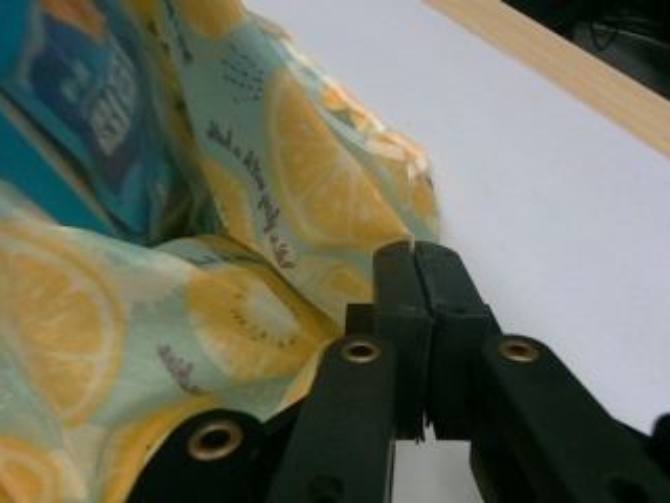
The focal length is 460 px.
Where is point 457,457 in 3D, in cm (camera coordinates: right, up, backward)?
(4.9, -8.3, -17.9)

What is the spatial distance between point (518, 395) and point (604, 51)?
1782mm

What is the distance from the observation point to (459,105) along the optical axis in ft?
0.976

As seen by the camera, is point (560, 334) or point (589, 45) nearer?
point (560, 334)

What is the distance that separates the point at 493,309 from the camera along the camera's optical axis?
0.704ft

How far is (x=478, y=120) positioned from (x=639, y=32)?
1711 millimetres

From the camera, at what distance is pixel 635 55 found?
144.3 cm

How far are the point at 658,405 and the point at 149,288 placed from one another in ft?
0.690

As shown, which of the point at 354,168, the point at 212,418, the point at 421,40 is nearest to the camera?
the point at 212,418

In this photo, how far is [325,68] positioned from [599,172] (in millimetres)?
193

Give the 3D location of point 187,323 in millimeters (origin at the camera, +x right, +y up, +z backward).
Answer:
(-39, -19, -124)

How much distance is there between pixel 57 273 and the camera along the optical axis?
0.100m

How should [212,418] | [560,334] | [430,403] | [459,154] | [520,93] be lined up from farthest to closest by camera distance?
[520,93]
[459,154]
[560,334]
[430,403]
[212,418]

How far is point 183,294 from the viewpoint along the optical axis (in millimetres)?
124

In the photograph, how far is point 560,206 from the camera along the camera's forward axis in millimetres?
250

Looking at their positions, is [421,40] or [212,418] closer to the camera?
[212,418]

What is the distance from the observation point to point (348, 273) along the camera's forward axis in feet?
0.481

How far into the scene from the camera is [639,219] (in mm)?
246

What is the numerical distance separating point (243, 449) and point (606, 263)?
9.15 inches

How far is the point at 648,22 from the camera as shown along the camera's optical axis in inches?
60.23

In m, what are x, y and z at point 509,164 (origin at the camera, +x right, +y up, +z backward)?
(0.106, 0.053, -0.269)

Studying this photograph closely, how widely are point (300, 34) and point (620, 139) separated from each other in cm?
23.7

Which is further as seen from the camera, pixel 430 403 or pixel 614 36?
pixel 614 36
